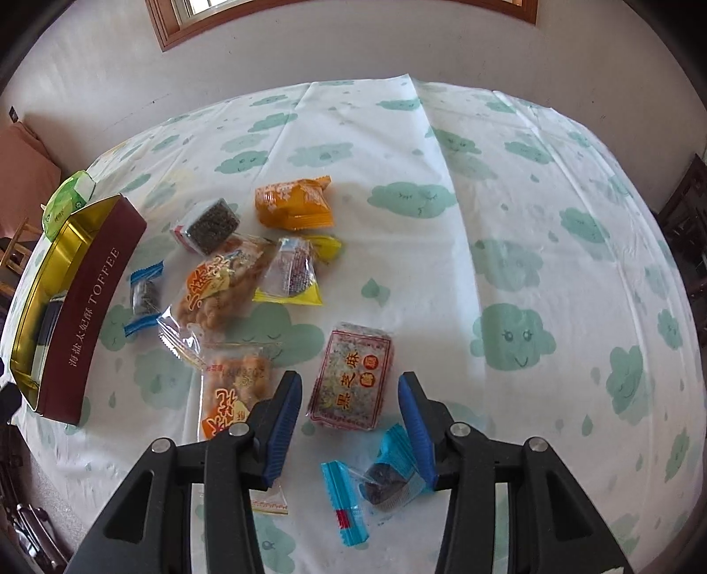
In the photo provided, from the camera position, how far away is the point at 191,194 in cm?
24.2

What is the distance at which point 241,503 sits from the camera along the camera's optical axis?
0.048 metres

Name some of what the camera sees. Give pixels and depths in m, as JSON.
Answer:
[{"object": "orange pack", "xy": [294, 203], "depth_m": 0.166}, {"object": "blue-ended candy", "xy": [144, 298], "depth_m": 0.164}, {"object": "yellow-ended candy", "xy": [294, 274], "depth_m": 0.156}, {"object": "speckled sesame pack", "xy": [354, 375], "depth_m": 0.124}]

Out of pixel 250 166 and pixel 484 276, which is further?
pixel 250 166

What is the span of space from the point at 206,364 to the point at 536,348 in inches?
7.96

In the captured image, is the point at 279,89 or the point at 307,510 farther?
the point at 279,89

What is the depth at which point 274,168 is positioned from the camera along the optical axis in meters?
0.242

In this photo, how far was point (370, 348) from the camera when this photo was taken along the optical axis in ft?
0.424

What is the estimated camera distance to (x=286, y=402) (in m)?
0.095

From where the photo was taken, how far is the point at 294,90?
0.362m

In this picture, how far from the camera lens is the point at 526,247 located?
17.5 cm

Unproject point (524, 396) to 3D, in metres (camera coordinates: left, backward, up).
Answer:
(-0.104, -0.130, -0.054)

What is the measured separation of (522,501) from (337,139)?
1.050 feet

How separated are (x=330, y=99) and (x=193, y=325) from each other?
1.220 feet

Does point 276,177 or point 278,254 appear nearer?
point 278,254

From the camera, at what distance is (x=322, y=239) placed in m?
0.178

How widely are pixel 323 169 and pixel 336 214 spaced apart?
6.5 cm

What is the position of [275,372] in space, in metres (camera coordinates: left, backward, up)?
(0.042, -0.152, -0.039)
